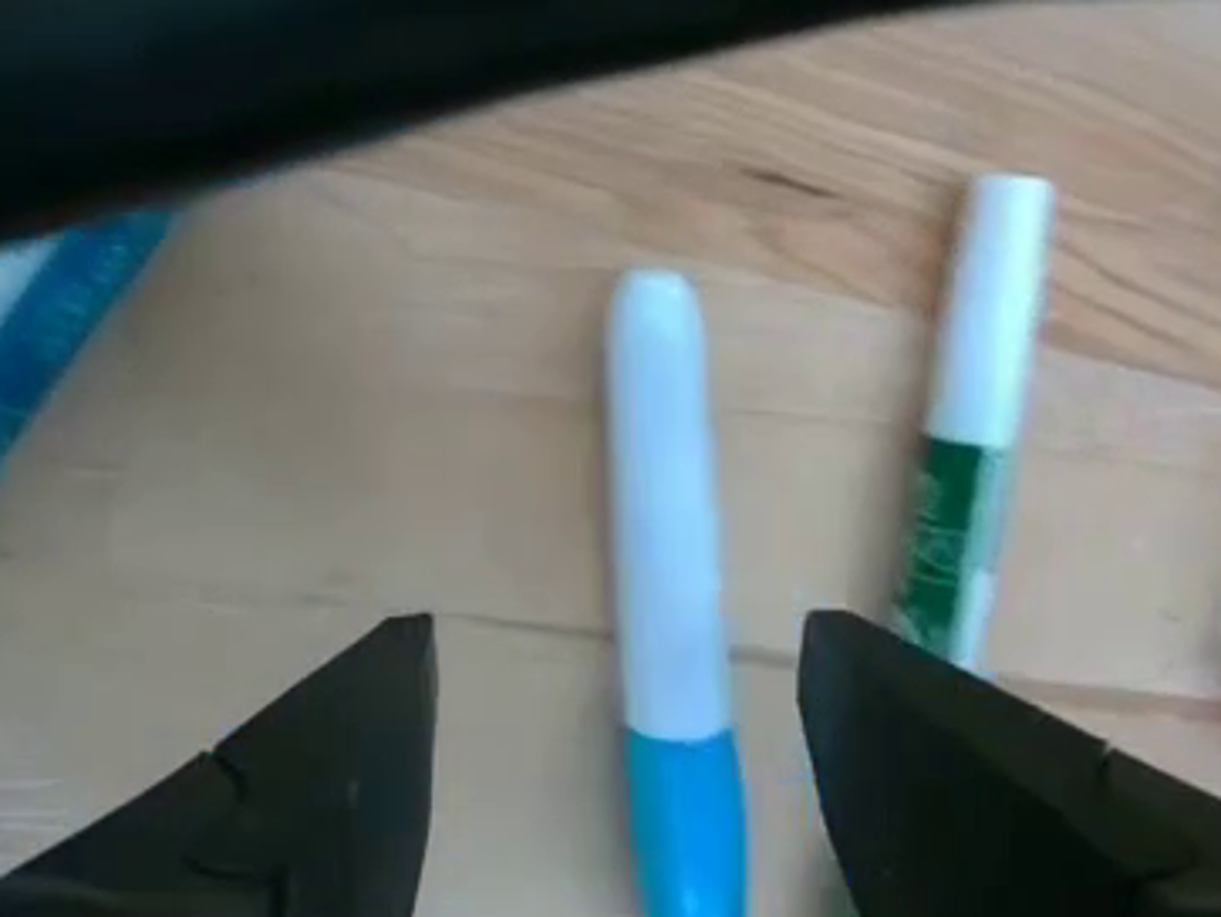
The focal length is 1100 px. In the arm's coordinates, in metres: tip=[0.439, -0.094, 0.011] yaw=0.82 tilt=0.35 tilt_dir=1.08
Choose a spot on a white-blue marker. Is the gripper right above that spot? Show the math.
White-blue marker: at (672, 638)
Spot straight below the gripper: (569, 610)
Offset right in the image ≈ 0.010 m
Offset up in the image ≈ -0.002 m
Image right, in the arm's axes = (cos(yaw), sin(yaw)) = (cos(0.82), sin(0.82)) = (0.682, 0.731)
Image up, in the arm's axes = (-sin(yaw), cos(yaw)) = (-0.731, 0.682)
Move = offset right * image right + offset up * image up = 0.010 * (0.682, 0.731) + (-0.002) * (-0.731, 0.682) = (0.008, 0.006) m
New position = tip + move = (0.439, -0.094) + (0.008, 0.006) = (0.447, -0.088) m
Distance to move = sqrt(0.008^2 + 0.006^2) = 0.010 m
Lined up (within 0.02 m)? 0.010 < 0.02, so yes
